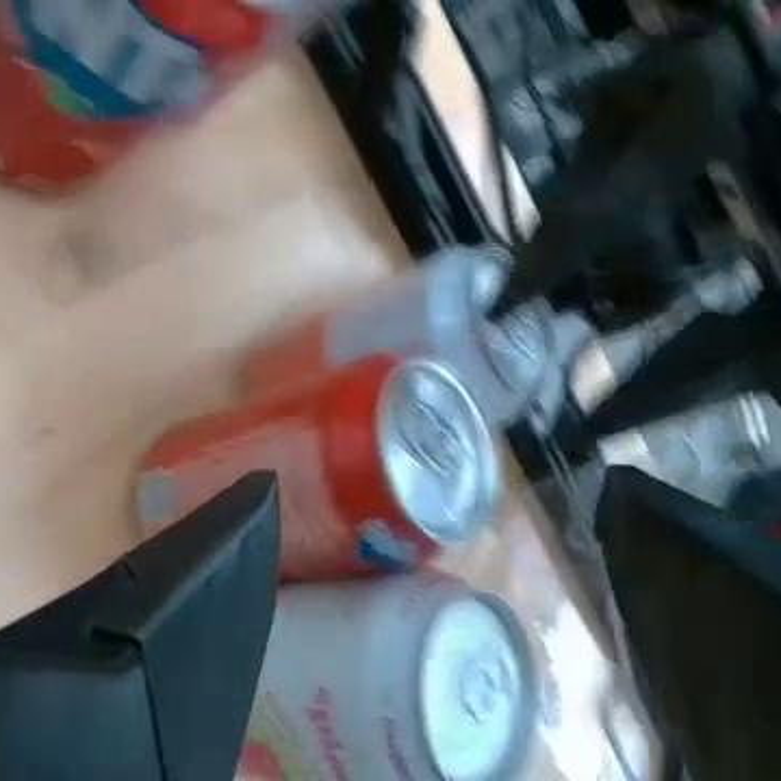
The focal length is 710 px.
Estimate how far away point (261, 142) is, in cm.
35.5
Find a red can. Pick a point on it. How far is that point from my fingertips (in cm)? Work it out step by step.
Where the fingertips would meet: at (435, 505), depth ≈ 10.9 cm
Red can: at (374, 443), depth ≈ 18.4 cm
Ahead = object depth - fingertip depth = 18.4 - 10.9 = 7.5 cm
Right of the fingertips ≈ -0.9 cm
Down from the fingertips ≈ -0.3 cm
Total distance = √(ahead² + right² + down²) = √(7.5² + (-0.9)² + (-0.3)²) = 7.6 cm
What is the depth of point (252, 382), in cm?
30.5
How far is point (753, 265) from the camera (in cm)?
21.3
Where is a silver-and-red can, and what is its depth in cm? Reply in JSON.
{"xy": [398, 695], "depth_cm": 17.5}
